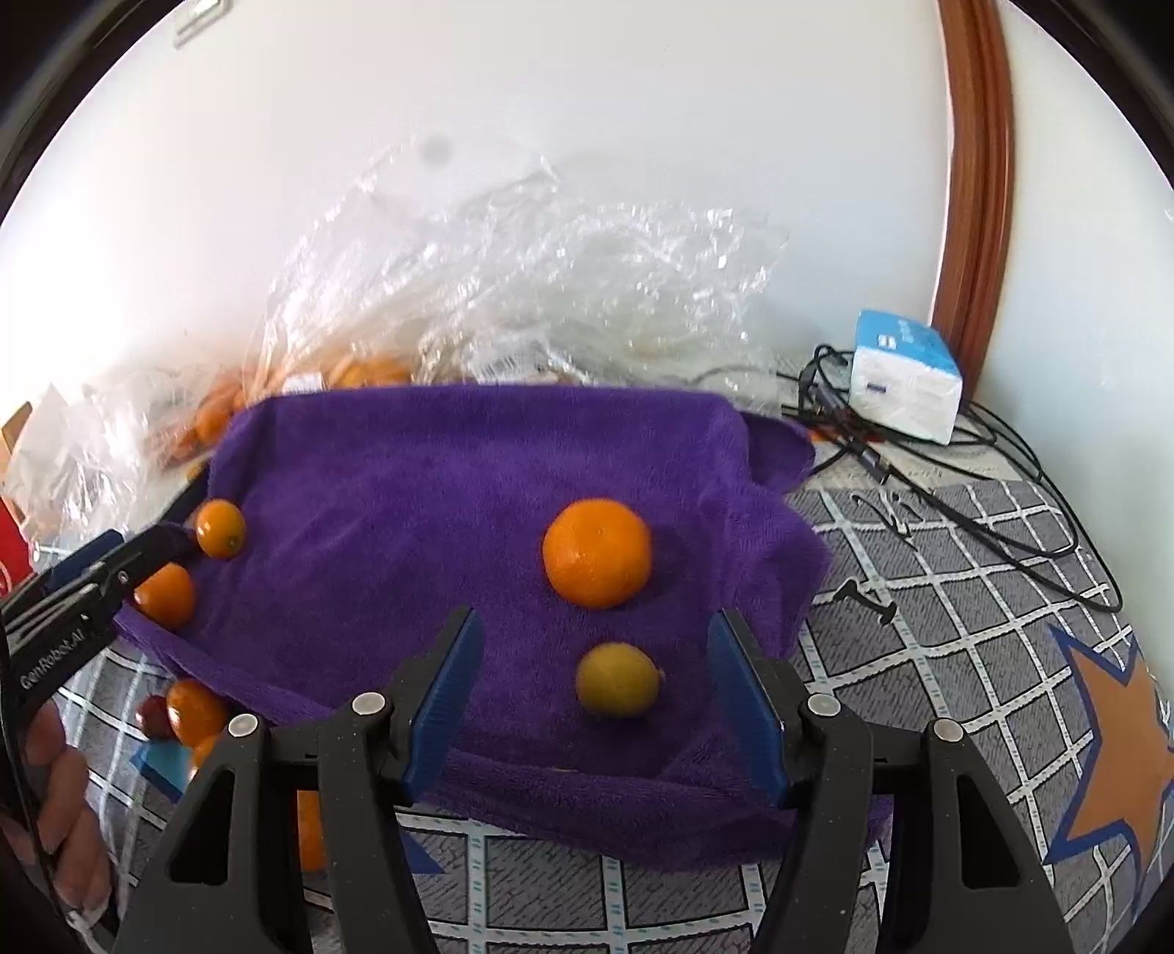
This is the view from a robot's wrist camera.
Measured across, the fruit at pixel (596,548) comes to 1.6 in.
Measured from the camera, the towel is 8.9 in away.
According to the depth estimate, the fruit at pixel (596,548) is 6.3 in from the camera.
